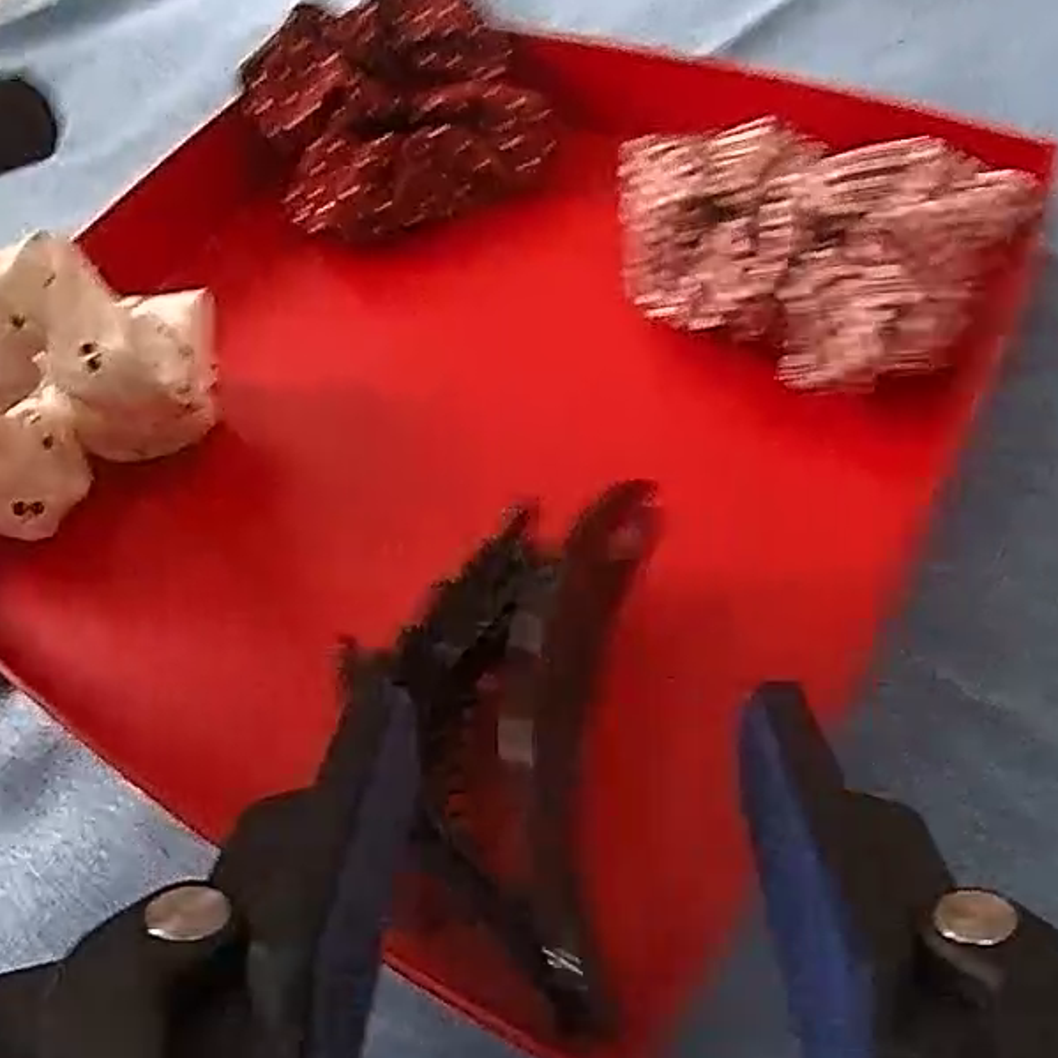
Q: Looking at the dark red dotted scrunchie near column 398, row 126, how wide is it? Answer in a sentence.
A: The breadth of the dark red dotted scrunchie near column 398, row 126 is about 83 mm.
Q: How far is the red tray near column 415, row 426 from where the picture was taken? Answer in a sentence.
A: The estimated depth of the red tray near column 415, row 426 from the camera is 258 mm.
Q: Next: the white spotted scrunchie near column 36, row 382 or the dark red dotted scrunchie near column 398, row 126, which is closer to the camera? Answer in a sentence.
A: Of the dark red dotted scrunchie near column 398, row 126 and the white spotted scrunchie near column 36, row 382, the one nearer the lens is the white spotted scrunchie.
